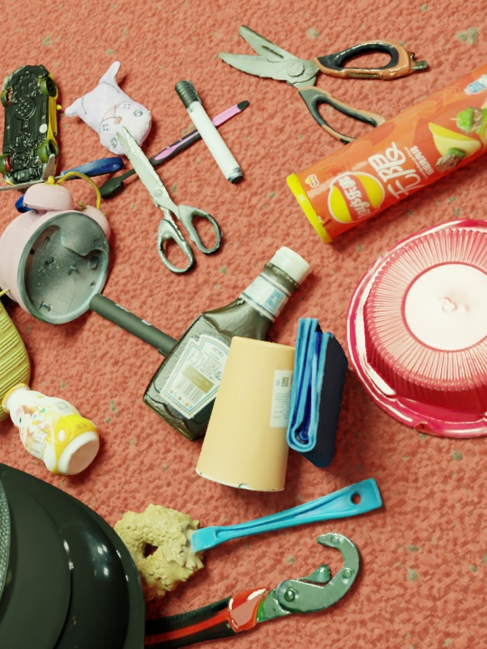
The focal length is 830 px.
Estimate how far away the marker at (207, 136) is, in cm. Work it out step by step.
Opposite edges: (179, 81), (237, 181)
Physical size across the view ≈ 12.0 cm
Size in pixels = √((237 - 179)² + (181 - 81)²) = 116 px
Depth = focal length · physical size / size in pixels = 830 · 12.0 / 116 = 85.9 cm
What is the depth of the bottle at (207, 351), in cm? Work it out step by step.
Opposite edges: (282, 247), (168, 424)
Physical size across the view ≈ 19.6 cm
Size in pixels = √((282 - 168)² + (424 - 247)²) = 211 px
Depth = focal length · physical size / size in pixels = 830 · 19.6 / 211 = 77.1 cm
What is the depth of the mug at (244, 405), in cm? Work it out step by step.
Opposite edges: (263, 340), (236, 488)
Physical size across the view ≈ 13.0 cm
Size in pixels = √((263 - 236)² + (488 - 340)²) = 150 px
Depth = focal length · physical size / size in pixels = 830 · 13.0 / 150 = 71.9 cm
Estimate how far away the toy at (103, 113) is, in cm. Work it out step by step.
Opposite edges: (89, 91), (141, 144)
Physical size across the view ≈ 8.2 cm
Size in pixels = √((141 - 89)² + (144 - 91)²) = 74 px
Depth = focal length · physical size / size in pixels = 830 · 8.2 / 74 = 92.0 cm
